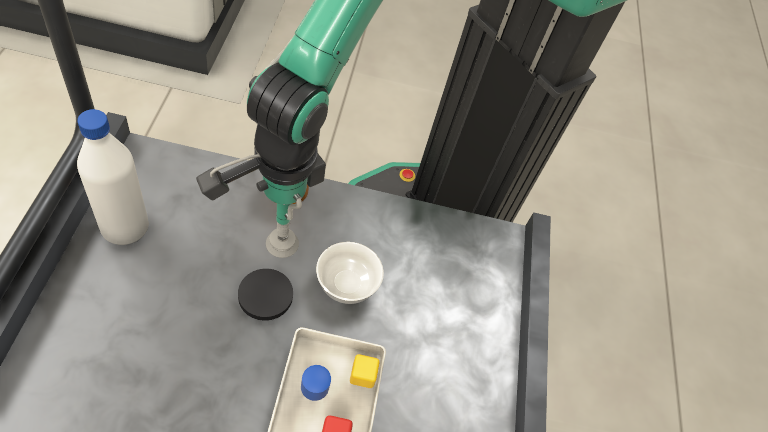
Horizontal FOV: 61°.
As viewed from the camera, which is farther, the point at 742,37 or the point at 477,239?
the point at 742,37

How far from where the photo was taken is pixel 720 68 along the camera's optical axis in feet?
9.419

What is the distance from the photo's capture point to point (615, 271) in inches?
84.46

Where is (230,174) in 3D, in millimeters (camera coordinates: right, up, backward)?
(-166, 45, -699)

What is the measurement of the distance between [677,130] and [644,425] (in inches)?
50.13

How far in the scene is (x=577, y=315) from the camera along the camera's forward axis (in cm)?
202.5

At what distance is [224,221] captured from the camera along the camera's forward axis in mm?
1022

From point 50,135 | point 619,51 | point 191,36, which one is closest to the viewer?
point 50,135

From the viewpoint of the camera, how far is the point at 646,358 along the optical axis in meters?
1.977

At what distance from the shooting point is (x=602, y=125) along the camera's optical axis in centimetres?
253.9

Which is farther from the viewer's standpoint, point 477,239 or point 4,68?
point 4,68

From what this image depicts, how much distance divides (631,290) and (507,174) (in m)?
0.898

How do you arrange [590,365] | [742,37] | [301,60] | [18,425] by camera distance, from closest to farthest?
[301,60], [18,425], [590,365], [742,37]

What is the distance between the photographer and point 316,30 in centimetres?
62.2

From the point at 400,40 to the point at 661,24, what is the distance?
4.192 ft

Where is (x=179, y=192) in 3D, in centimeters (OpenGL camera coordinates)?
(-32.9, 3.8, -103.9)

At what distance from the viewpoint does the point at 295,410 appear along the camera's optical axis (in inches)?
34.15

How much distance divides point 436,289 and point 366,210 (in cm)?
17.9

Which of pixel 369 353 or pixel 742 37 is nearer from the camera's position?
pixel 369 353

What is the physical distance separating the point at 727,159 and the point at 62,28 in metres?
2.450

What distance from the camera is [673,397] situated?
6.286 feet

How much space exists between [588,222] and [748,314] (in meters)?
0.587

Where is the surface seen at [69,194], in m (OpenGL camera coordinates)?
(-0.466, 0.032, -0.959)
